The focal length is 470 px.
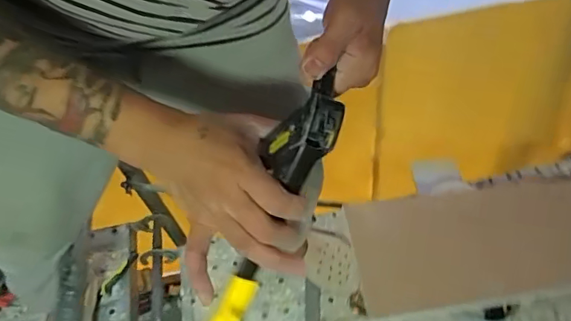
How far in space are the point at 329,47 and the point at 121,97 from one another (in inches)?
6.59

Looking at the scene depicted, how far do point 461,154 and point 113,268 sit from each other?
1110 millimetres

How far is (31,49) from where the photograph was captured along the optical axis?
0.348 m

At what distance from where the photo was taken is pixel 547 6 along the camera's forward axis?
1.306 meters

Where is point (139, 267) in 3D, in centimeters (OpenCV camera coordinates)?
(-35.3, 25.8, 118.6)

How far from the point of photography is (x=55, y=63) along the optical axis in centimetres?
35.6

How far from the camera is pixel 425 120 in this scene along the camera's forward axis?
5.146 feet

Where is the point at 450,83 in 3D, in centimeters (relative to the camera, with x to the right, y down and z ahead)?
(54.5, -25.4, 149.4)

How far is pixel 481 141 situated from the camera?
5.008 ft

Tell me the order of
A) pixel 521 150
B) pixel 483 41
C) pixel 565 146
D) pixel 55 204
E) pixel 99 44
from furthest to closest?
pixel 565 146 → pixel 521 150 → pixel 483 41 → pixel 55 204 → pixel 99 44

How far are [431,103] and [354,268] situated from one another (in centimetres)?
72.2

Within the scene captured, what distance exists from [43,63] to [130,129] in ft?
0.254

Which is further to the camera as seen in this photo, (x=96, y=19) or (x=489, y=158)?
(x=489, y=158)

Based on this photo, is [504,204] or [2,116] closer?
[2,116]

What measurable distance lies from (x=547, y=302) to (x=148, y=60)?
38.93 inches

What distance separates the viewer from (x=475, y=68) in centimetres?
144.4

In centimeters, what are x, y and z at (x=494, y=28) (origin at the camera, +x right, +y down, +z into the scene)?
(64.4, -40.9, 138.0)

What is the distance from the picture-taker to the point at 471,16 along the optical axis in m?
1.415

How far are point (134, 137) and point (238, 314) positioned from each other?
0.160m

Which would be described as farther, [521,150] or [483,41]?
[521,150]

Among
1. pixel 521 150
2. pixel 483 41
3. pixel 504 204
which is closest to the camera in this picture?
pixel 504 204

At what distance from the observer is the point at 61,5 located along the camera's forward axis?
413mm

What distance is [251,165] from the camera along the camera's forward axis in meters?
0.360
